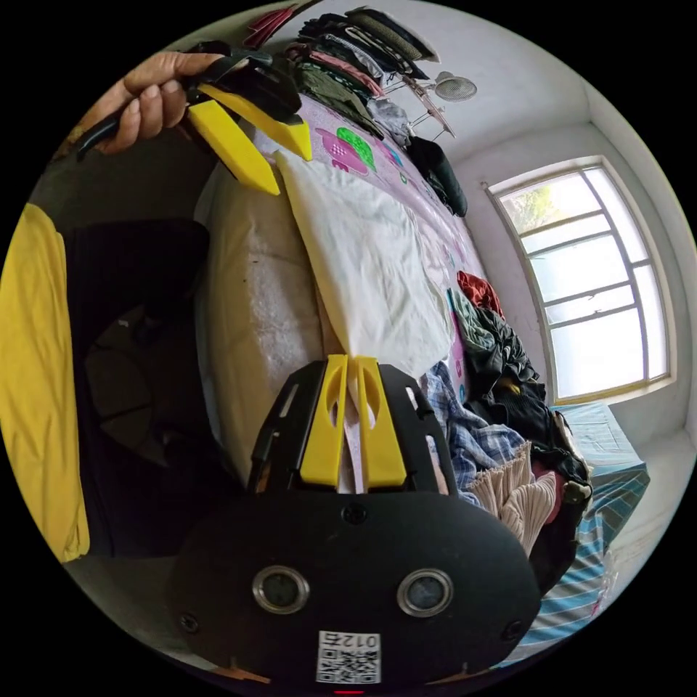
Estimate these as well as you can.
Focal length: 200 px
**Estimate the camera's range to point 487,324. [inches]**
28.3 in.

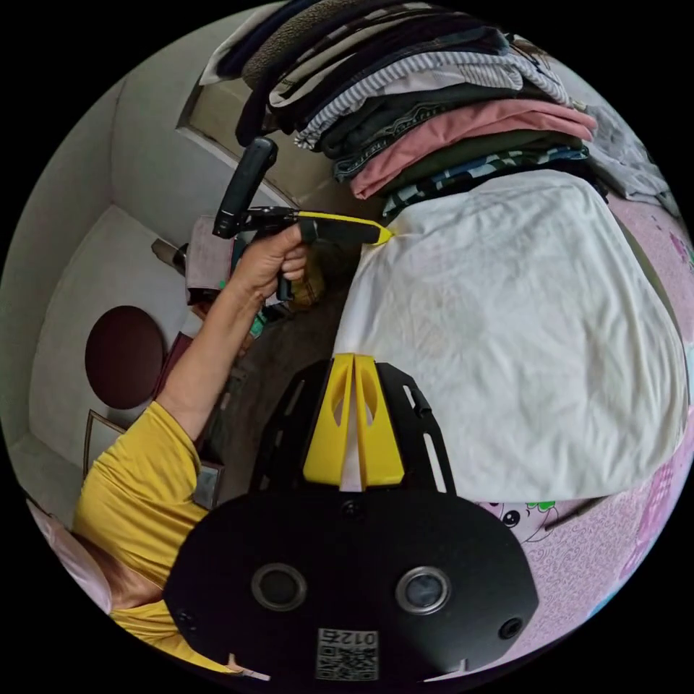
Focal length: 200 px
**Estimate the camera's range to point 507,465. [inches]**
4.0 in.

